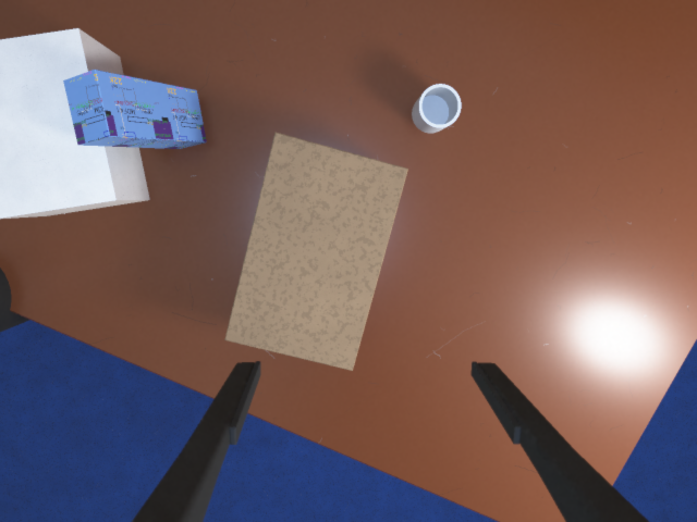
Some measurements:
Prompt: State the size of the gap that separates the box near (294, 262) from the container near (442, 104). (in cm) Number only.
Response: 4.3

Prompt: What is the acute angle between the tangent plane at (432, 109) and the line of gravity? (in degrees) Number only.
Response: 90

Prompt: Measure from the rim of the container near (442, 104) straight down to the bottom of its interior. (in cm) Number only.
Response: 3.0

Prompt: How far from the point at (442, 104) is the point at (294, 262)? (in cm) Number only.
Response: 19.4

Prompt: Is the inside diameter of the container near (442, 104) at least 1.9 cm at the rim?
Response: Yes

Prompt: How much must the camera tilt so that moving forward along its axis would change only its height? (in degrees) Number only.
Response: 8

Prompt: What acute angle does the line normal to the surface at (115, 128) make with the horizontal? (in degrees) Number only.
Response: 26

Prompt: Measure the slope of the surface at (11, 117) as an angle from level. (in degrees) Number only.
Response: 0

